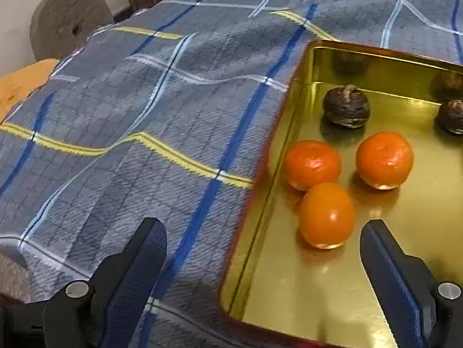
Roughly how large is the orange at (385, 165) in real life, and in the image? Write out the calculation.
Actual span ~ 3.9 cm
Edge pixels: (385, 131), (385, 189)
Apparent span = 189 - 131 = 58 px
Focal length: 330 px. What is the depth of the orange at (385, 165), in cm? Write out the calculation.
Distance from the camera = focal length * actual span / apparent span = 330 * 3.9 / 58 = 22.2 cm
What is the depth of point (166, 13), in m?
0.450
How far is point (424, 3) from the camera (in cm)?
40.4
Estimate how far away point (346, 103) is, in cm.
25.0
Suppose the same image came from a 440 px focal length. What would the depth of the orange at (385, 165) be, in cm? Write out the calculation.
Distance from the camera = focal length * actual span / apparent span = 440 * 3.9 / 58 = 29.6 cm
